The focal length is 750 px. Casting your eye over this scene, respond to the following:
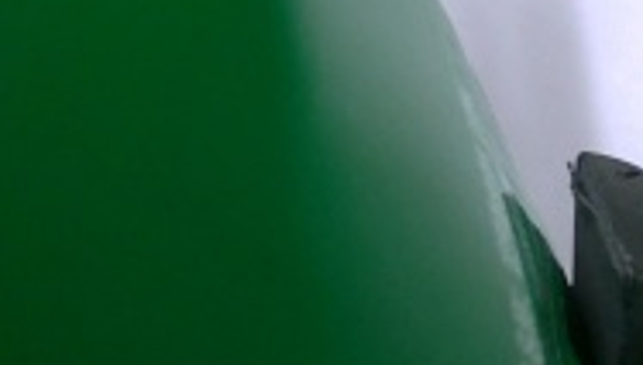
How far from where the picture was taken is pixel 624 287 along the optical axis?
73mm

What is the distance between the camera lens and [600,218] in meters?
0.09

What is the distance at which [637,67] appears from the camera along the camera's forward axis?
0.27m

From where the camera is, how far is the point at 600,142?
0.25 m

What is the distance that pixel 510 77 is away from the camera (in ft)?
0.90

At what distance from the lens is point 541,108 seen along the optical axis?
0.26m

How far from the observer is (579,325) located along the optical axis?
0.09 metres

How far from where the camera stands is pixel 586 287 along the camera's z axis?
0.09m
